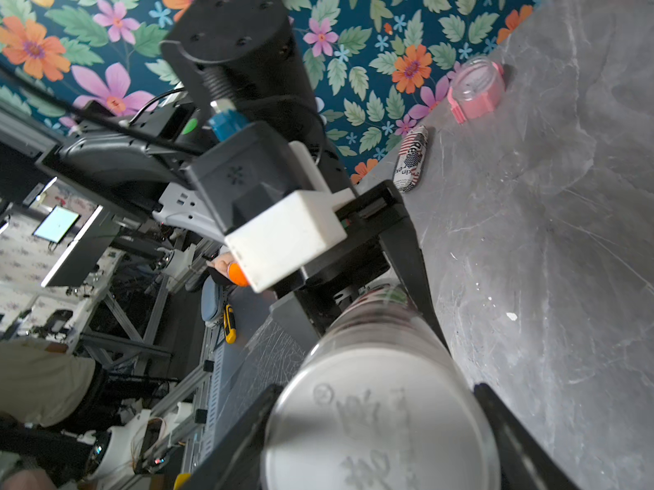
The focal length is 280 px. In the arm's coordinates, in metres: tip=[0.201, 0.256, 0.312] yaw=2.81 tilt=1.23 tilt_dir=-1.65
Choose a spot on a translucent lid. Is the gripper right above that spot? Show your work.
Translucent lid: pixel (378, 429)
Where the gripper would land: (370, 399)
Error right in the image ≈ 0.016 m
Error up in the image ≈ -0.012 m
Image right, in the arm's axes = (cos(yaw), sin(yaw)) = (cos(2.81), sin(2.81)) = (-0.946, 0.326)
Image up, in the arm's axes = (-sin(yaw), cos(yaw)) = (-0.326, -0.946)
Move = error right × image right + error up × image up = 0.016 × (-0.946, 0.326) + (-0.012) × (-0.326, -0.946) = (-0.011, 0.017) m
New position = tip + move = (0.201, 0.256) + (-0.011, 0.017) = (0.190, 0.273) m
Distance to move = √((-0.011)² + 0.017²) = 0.02025 m
Lined up (within 0.02 m)? 0.02025 ≥ 0.02, so no
